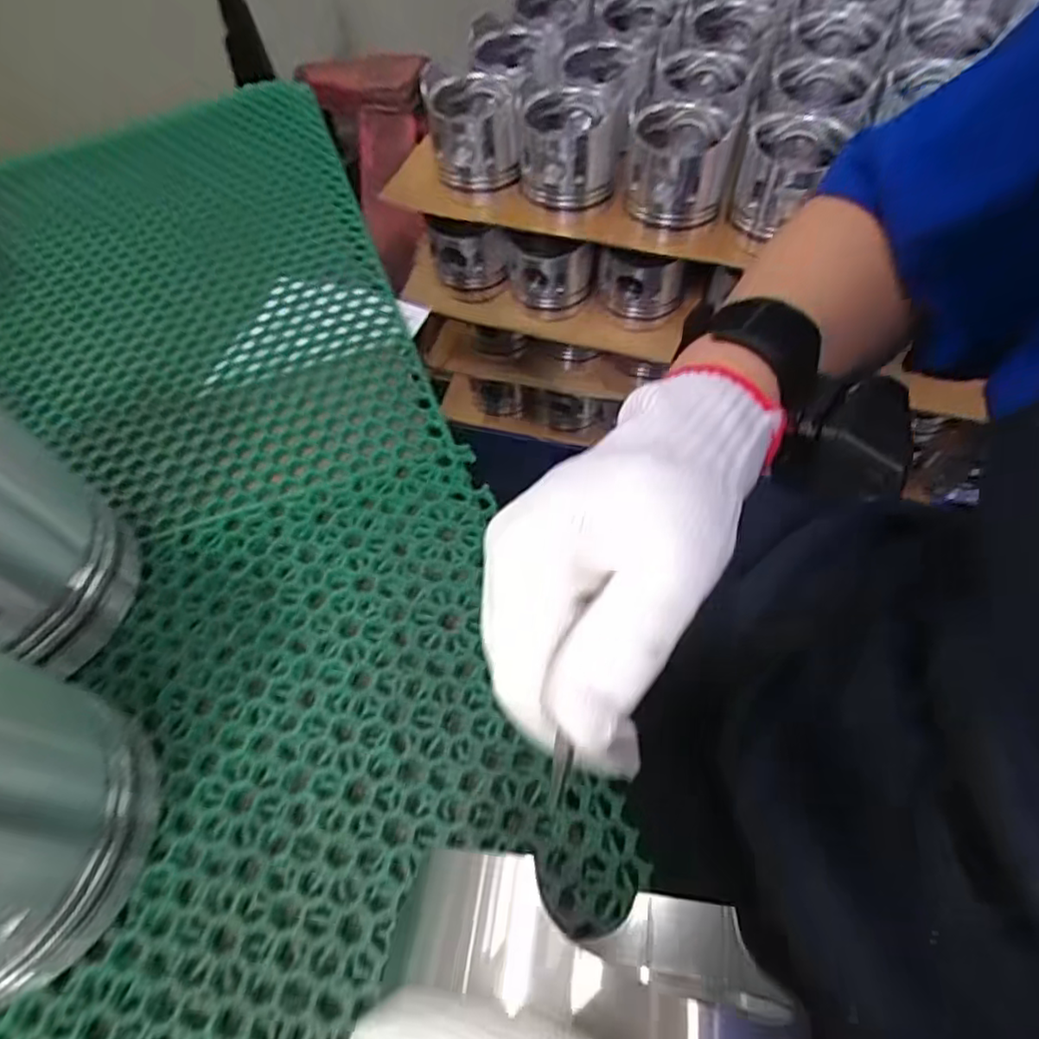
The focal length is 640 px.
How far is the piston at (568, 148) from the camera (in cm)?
66.8
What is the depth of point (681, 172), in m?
0.609
